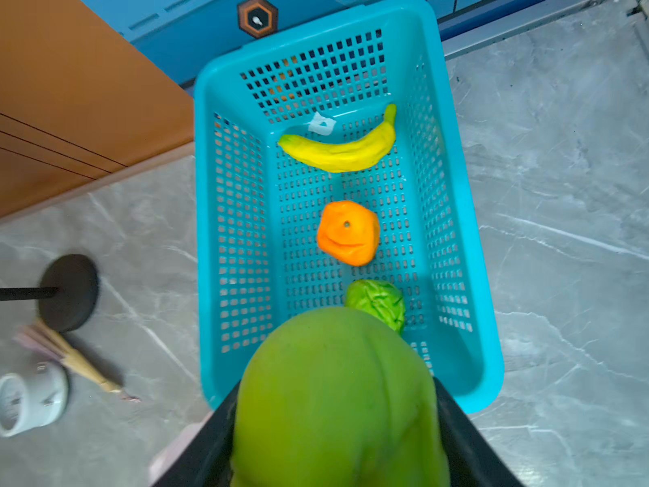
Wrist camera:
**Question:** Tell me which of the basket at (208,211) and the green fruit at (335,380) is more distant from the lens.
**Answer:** The basket

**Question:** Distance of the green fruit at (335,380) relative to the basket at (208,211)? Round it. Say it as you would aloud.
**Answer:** Twenty-six centimetres

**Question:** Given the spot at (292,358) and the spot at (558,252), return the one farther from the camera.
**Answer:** The spot at (558,252)

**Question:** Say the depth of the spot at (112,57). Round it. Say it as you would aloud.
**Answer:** Thirty-one centimetres

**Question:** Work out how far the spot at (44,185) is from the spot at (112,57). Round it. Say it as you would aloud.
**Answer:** Thirty-four centimetres

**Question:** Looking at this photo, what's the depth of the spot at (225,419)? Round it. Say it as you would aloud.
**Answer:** Seven centimetres

